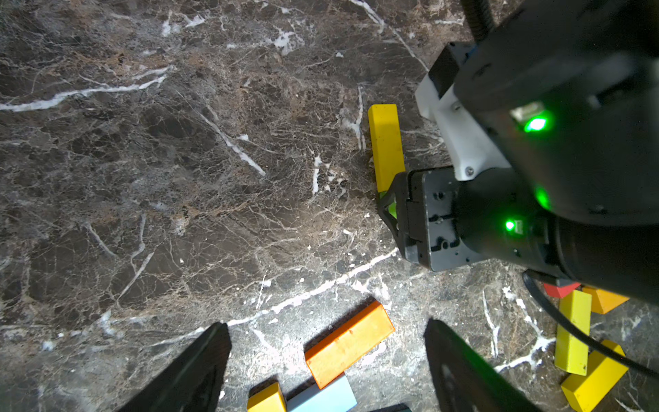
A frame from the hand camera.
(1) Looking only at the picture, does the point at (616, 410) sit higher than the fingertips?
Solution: No.
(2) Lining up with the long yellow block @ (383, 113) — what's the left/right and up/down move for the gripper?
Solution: 0.065 m to the right and 0.053 m up, then it's aligned.
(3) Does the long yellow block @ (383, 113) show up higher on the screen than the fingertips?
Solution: Yes.
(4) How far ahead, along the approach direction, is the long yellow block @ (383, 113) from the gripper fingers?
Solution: About 0.206 m, forward only.
